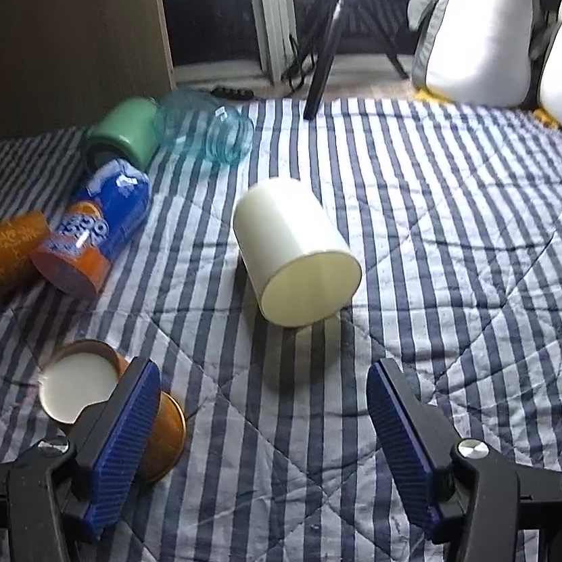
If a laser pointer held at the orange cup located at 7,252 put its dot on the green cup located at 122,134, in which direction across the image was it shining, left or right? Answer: Right.
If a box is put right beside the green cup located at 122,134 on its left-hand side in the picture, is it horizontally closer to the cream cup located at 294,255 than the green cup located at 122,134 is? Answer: No.
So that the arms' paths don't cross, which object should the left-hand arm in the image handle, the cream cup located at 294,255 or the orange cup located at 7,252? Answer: The orange cup.
